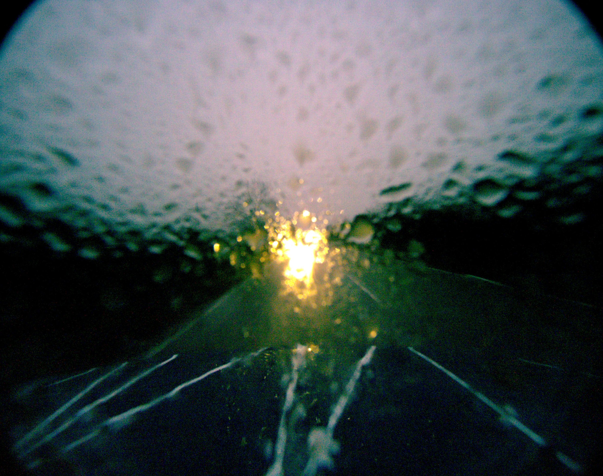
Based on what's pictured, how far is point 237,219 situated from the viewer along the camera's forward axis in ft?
111

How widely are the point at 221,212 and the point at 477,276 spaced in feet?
108

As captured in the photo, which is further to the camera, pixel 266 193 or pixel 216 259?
pixel 266 193

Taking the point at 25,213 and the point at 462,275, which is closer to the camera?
the point at 25,213

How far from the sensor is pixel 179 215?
35.8 feet

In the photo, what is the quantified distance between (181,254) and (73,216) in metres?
3.84

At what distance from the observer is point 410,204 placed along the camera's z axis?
72.5ft

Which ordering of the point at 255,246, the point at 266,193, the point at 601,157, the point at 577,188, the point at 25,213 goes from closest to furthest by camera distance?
the point at 25,213
the point at 601,157
the point at 577,188
the point at 255,246
the point at 266,193

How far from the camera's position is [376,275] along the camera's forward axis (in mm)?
9017

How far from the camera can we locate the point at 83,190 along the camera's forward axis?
6.41m

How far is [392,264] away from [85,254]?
12702 millimetres

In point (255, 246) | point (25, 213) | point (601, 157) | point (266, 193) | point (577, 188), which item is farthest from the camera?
point (266, 193)

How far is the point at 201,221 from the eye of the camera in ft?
36.5

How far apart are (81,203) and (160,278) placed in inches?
153

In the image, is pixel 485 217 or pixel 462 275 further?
pixel 485 217

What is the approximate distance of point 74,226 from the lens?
600cm

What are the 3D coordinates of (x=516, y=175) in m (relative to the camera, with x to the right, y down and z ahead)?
(13.21, -3.99, 13.09)

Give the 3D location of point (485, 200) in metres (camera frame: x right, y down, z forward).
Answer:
(10.55, -2.29, 12.25)

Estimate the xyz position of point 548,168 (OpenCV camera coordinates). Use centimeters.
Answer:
(1078, -315, 929)

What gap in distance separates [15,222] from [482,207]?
17.2 meters

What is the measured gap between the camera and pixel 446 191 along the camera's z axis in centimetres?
1646

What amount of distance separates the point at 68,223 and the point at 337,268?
394 inches

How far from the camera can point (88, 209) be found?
6.34 meters
